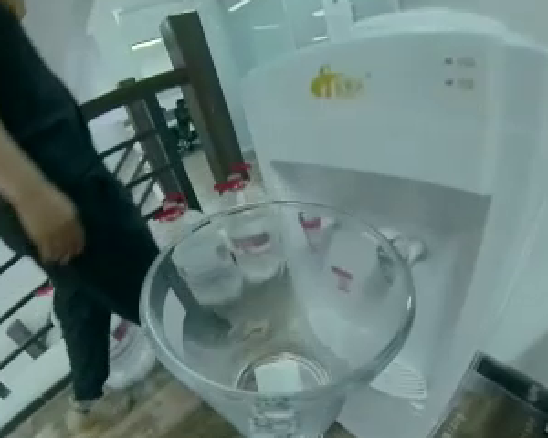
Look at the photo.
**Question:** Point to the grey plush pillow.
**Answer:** The camera can't see the grey plush pillow from here.

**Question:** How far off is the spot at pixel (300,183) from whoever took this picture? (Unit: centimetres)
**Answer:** 33.2 centimeters.

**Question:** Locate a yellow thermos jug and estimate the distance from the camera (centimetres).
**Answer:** I'd need a view that shows the yellow thermos jug, and this one doesn't.

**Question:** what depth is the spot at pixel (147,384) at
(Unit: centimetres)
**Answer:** 93.1 centimeters.

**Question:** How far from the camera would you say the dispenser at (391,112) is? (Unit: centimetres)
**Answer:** 19.5 centimeters.

